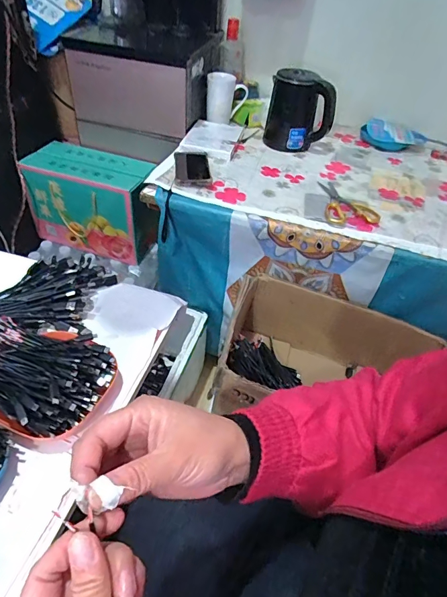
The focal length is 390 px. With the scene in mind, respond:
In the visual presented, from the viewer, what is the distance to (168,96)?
37.56 inches

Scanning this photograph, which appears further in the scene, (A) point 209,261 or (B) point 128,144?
(B) point 128,144

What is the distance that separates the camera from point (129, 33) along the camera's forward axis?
3.288 ft

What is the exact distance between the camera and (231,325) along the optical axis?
72.7 cm

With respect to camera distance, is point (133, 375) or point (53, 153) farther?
point (53, 153)

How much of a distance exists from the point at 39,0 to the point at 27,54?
22.9cm

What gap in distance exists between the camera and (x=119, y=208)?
3.285 ft

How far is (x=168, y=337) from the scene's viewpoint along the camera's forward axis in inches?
43.57

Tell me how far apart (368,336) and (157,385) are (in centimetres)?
54.4

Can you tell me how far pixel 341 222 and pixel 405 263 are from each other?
0.477ft

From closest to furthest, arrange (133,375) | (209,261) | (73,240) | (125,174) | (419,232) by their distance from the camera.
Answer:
(133,375) → (419,232) → (209,261) → (125,174) → (73,240)

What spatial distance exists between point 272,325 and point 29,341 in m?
0.566

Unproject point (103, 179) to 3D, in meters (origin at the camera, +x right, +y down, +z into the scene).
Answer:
(-0.298, -0.296, 0.979)

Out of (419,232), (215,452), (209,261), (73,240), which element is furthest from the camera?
(73,240)

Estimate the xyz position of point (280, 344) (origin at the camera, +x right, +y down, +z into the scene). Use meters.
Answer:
(0.137, 0.111, 0.954)

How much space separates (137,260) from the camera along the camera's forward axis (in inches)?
44.54

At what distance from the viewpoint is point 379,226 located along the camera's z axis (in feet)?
2.628

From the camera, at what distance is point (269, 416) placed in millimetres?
327

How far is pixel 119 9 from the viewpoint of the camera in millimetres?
973

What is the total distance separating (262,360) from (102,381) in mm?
365

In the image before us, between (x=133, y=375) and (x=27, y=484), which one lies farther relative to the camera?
(x=133, y=375)

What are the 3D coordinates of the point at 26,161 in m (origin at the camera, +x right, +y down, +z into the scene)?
(-0.505, -0.350, 1.009)

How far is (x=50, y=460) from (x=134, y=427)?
22.1 centimetres
